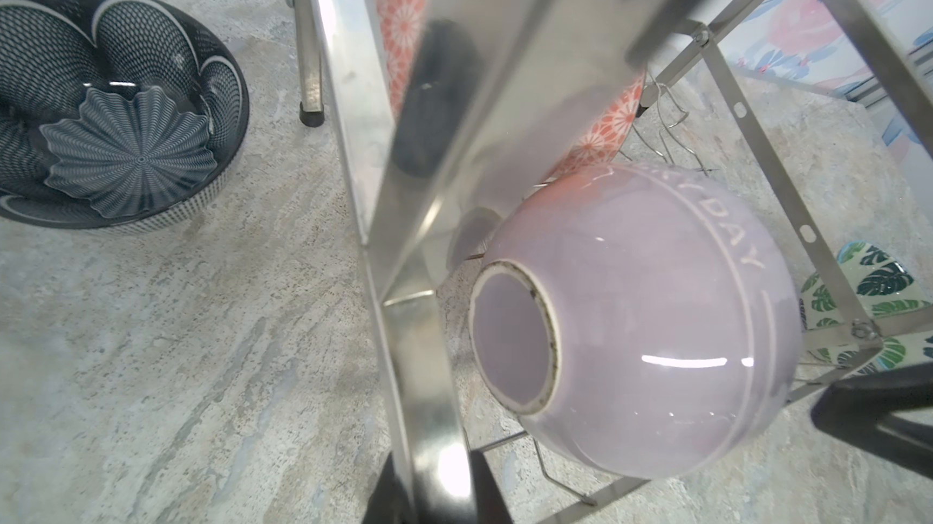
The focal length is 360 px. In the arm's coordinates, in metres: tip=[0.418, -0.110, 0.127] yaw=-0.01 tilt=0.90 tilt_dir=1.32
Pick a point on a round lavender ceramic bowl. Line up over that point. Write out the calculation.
Round lavender ceramic bowl: at (635, 312)
Spot straight below the gripper: (377, 448)
Error right in the picture ≈ 0.049 m
Error up in the picture ≈ 0.036 m
Picture right, in the arm's axes = (cos(yaw), sin(yaw)) = (cos(-0.01), sin(-0.01)) = (1.000, -0.010)
Picture up, in the arm's axes = (-sin(yaw), cos(yaw)) = (0.010, 1.000)
Move = error right * picture right + error up * picture up = 0.049 * (1.000, -0.010) + 0.036 * (0.010, 1.000) = (0.049, 0.036) m
New position = tip + move = (0.418, -0.110) + (0.049, 0.036) = (0.467, -0.074) m
Length of the move = sqrt(0.049^2 + 0.036^2) = 0.061 m
Lined up to begin with (within 0.02 m)? 0.061 >= 0.02, so no
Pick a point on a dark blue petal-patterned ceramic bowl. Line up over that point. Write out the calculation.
Dark blue petal-patterned ceramic bowl: at (92, 96)
Spot straight below the gripper: (377, 448)
Error right in the picture ≈ -0.161 m
Error up in the picture ≈ 0.158 m
Picture right, in the arm's axes = (cos(yaw), sin(yaw)) = (cos(-0.01), sin(-0.01)) = (1.000, -0.010)
Picture up, in the arm's axes = (-sin(yaw), cos(yaw)) = (0.010, 1.000)
Move = error right * picture right + error up * picture up = -0.161 * (1.000, -0.010) + 0.158 * (0.010, 1.000) = (-0.159, 0.160) m
New position = tip + move = (0.418, -0.110) + (-0.159, 0.160) = (0.259, 0.050) m
Length of the move = sqrt((-0.159)^2 + 0.160^2) = 0.226 m
Lined up to begin with (within 0.02 m)? 0.226 >= 0.02, so no
